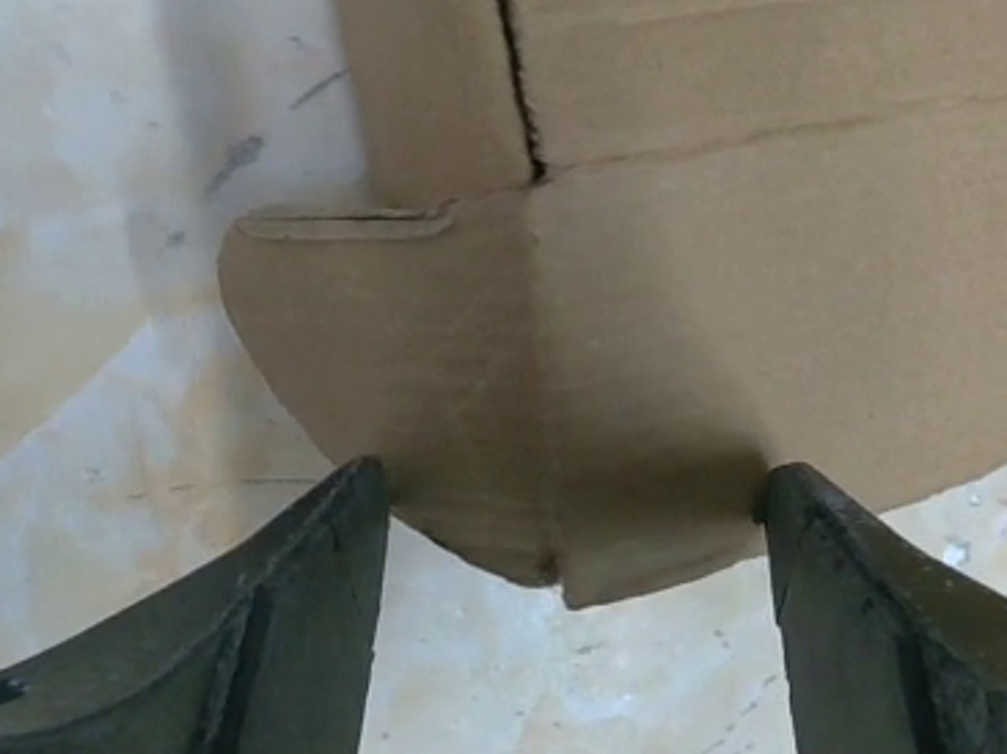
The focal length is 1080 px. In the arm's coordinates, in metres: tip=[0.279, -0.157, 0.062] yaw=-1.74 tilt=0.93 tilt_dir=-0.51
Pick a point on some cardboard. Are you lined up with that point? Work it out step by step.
Cardboard: pixel (895, 92)
Going straight down, the gripper lands at: (590, 492)
Offset right in the image ≈ 0.039 m
Offset up in the image ≈ 0.055 m
Image right, in the arm's axes = (cos(yaw), sin(yaw)) = (cos(-1.74), sin(-1.74)) = (-0.168, -0.986)
Image up, in the arm's axes = (-sin(yaw), cos(yaw)) = (0.986, -0.168)
Move = offset right · image right + offset up · image up = 0.039 · (-0.168, -0.986) + 0.055 · (0.986, -0.168) = (0.048, -0.048) m
Target = tip + move = (0.279, -0.157) + (0.048, -0.048) = (0.327, -0.205) m
Length of the move = √(0.048² + (-0.048)²) = 0.068 m
Lined up (within 0.02 m)? 0.068 ≥ 0.02, so no
